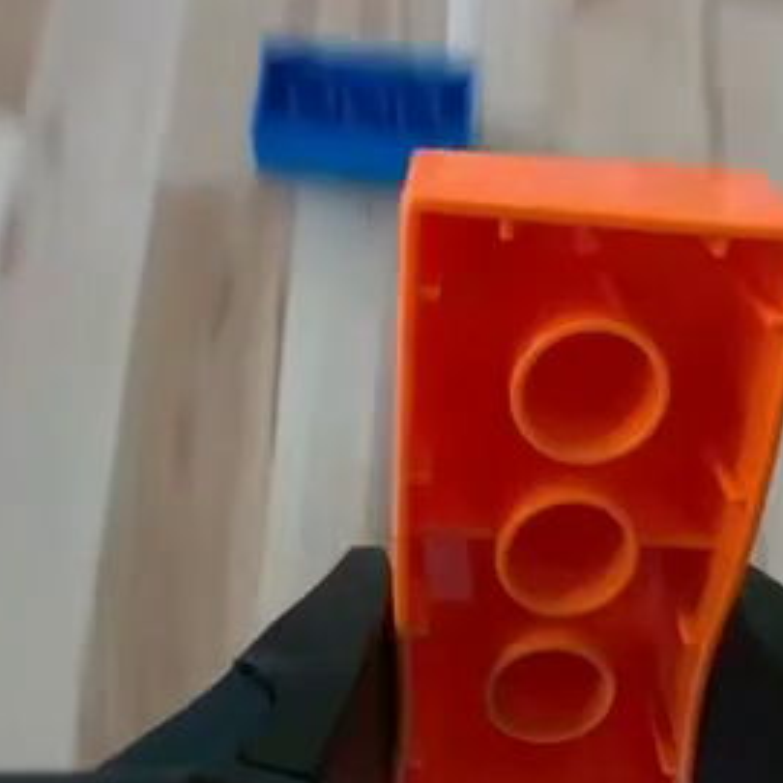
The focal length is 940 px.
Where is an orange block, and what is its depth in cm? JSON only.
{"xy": [607, 279], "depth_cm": 7.7}
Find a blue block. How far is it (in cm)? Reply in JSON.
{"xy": [358, 102], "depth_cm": 28.0}
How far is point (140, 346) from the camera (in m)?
0.27
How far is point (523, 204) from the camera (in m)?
0.07
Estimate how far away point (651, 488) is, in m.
0.09
